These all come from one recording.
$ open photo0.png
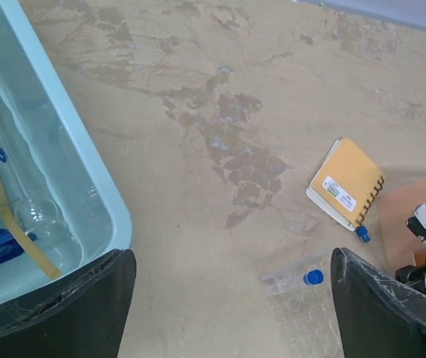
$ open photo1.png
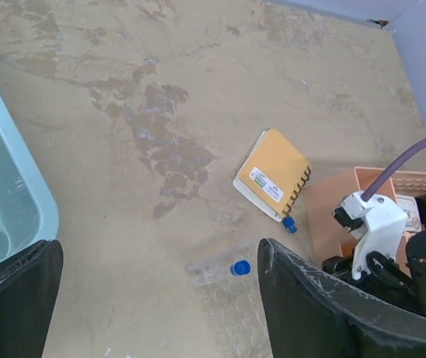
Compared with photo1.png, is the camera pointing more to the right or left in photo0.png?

Left.

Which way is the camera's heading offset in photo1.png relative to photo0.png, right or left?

Right.

